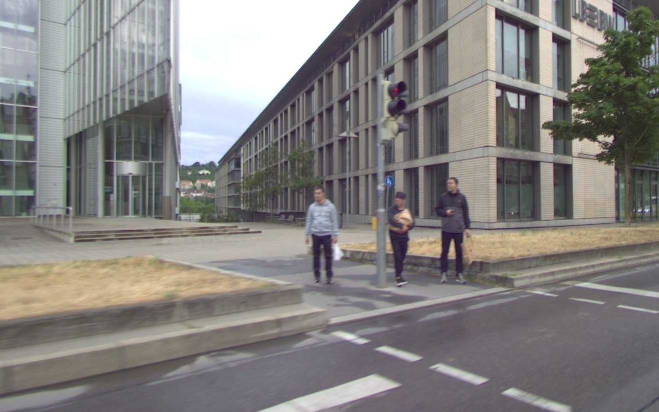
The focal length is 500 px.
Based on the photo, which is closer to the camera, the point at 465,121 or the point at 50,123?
the point at 465,121

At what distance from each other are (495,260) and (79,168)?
37887 mm

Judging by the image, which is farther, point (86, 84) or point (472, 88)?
point (86, 84)

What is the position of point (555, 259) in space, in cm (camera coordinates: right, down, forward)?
(460, 105, 991)

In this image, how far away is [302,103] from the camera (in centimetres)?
6208

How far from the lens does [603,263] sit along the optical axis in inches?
403

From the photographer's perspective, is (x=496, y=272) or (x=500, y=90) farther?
(x=500, y=90)

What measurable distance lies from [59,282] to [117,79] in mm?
24805

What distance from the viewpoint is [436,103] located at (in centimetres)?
2977

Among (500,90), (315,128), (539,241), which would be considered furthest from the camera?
(315,128)

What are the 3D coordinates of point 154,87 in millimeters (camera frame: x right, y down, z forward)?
(-8200, -5402, 23679)

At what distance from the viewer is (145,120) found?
35593 millimetres

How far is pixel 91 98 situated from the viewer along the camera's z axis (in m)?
33.2

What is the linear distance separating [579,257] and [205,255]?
28.9ft

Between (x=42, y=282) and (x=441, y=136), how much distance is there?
2898 cm

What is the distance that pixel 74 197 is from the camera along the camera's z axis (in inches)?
1549

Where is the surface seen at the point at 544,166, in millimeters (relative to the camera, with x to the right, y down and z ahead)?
(11980, -2127, 26923)

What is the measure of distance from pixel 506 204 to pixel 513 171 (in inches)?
232

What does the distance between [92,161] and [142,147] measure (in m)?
4.11

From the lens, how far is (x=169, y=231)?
21.5m

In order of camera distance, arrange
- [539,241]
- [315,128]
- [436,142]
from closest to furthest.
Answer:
[539,241] < [436,142] < [315,128]

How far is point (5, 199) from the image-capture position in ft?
133

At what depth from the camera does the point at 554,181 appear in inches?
1086
